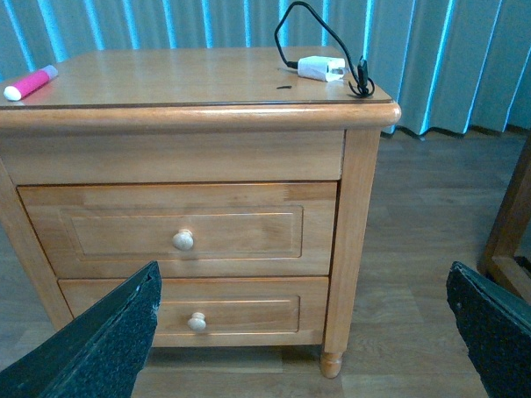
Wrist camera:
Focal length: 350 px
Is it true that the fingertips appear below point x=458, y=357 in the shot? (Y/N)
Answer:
N.
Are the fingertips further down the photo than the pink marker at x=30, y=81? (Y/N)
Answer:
Y.
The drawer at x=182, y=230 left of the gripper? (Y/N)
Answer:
Y.
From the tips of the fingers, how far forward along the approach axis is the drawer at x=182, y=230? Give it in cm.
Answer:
Roughly 27.7 centimetres.
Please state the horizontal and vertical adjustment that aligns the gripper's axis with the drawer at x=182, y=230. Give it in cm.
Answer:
The gripper should go 11.7 centimetres to the left and 19.0 centimetres down.
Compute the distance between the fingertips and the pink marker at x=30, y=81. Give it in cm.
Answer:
Around 44.4 centimetres to the pink marker at x=30, y=81.
